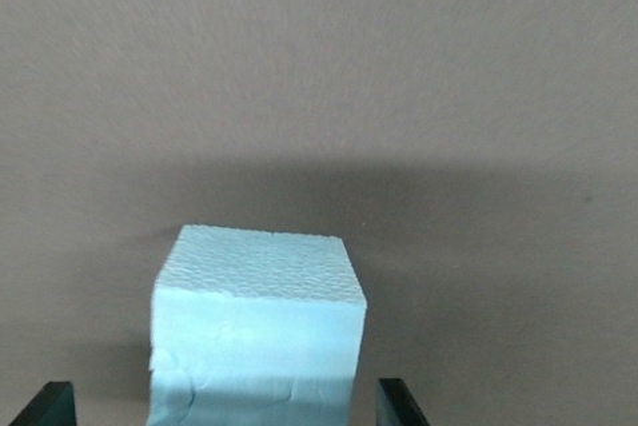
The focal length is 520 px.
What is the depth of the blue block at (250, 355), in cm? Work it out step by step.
Physical size ≈ 5.0 cm
Opposite edges: (152, 347), (355, 364)
Apparent size = √((355 − 152)² + (364 − 347)²) = 204 px
Distance = focal length × physical size / apparent size = 520 × 5.0 / 204 = 12.7 cm
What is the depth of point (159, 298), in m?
0.123
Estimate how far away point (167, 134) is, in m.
0.175
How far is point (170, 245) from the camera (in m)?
0.186
